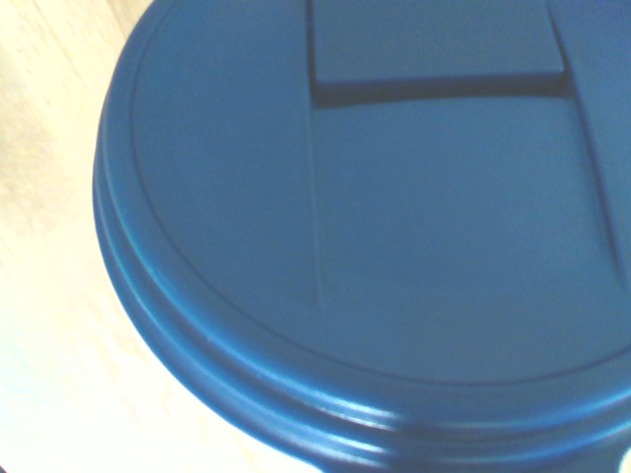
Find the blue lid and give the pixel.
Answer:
(375,216)

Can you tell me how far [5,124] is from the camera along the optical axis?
12.01 inches

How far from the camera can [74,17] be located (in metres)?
0.289
